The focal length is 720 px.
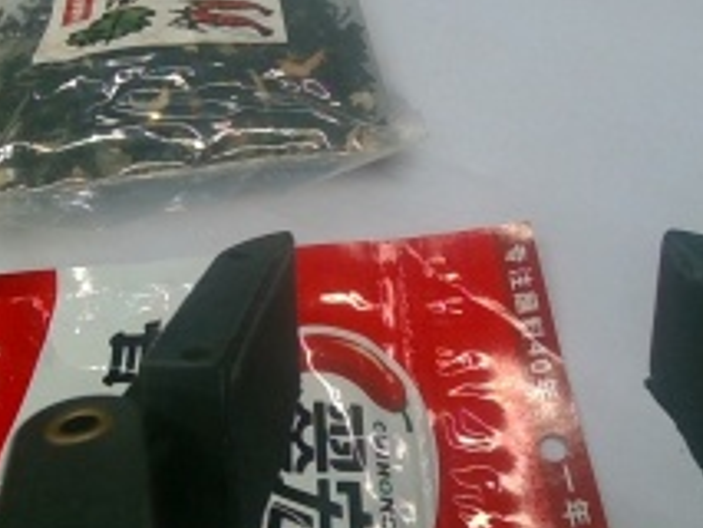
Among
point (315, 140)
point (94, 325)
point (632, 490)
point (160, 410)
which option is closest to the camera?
point (160, 410)

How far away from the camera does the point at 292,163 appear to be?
26.8 cm

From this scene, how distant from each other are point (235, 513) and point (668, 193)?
0.24 m

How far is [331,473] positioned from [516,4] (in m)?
0.25

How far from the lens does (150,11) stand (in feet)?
1.00

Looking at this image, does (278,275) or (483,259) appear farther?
(483,259)

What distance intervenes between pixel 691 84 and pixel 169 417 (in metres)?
0.30

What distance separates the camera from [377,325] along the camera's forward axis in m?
0.23

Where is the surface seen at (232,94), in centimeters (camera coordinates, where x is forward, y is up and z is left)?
(27.4, 6.5, 4.4)

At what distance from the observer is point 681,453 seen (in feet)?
0.66

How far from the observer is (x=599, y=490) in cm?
19.7

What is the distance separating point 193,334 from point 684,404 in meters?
0.06

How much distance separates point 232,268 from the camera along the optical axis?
3.66 inches

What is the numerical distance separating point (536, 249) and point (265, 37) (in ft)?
0.46

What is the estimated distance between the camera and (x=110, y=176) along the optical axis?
0.860ft

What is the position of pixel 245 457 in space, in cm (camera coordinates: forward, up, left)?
(7.6, -2.0, 1.1)

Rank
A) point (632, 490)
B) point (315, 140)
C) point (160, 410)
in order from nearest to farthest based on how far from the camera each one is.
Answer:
point (160, 410), point (632, 490), point (315, 140)

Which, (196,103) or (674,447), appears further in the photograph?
(196,103)

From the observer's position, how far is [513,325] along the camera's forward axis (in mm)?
229

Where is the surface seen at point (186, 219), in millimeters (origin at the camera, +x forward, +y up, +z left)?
(272, 17, 60)

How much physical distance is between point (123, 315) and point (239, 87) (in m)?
0.10

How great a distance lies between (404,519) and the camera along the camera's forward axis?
0.20 metres
